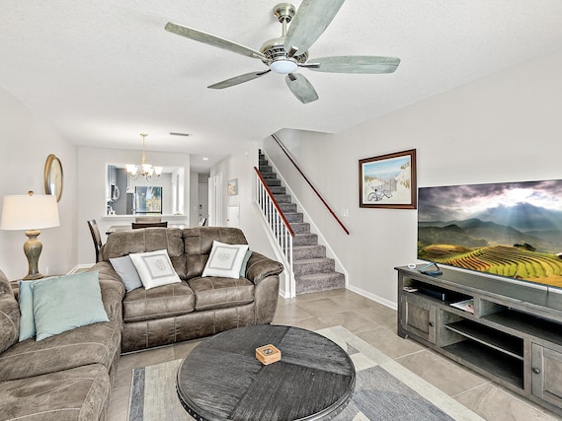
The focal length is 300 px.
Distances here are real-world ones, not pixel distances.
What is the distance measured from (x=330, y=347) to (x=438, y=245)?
1561 millimetres

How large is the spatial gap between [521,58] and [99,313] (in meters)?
3.73

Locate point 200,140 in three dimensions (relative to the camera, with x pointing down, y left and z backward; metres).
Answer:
(-1.27, 1.47, -5.51)

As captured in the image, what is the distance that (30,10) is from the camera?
1.81 m

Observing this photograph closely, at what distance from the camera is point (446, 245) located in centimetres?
270

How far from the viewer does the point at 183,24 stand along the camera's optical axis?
6.44 feet

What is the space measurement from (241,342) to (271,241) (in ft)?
9.62

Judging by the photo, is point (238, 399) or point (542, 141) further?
point (542, 141)

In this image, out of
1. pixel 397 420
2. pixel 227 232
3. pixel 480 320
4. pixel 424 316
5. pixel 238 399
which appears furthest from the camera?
pixel 227 232

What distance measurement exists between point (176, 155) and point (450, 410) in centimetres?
651

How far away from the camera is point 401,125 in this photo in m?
3.64

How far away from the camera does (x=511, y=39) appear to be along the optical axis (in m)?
2.14

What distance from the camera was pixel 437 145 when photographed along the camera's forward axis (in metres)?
3.20

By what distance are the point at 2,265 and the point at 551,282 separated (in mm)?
4687

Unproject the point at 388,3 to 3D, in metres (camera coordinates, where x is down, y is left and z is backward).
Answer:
(-1.19, -0.62, -1.74)

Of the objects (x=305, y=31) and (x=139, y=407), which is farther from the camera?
(x=139, y=407)

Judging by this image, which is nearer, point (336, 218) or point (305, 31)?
point (305, 31)

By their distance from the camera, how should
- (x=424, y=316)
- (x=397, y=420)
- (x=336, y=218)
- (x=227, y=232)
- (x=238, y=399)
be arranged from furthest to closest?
(x=336, y=218) > (x=227, y=232) > (x=424, y=316) > (x=397, y=420) > (x=238, y=399)

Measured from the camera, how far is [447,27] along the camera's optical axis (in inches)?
77.8

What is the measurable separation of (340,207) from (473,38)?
2.92 meters

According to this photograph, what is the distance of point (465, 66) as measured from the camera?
100 inches

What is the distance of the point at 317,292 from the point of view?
448 centimetres

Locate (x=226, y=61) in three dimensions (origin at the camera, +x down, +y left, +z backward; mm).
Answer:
(-1206, 439, -2449)
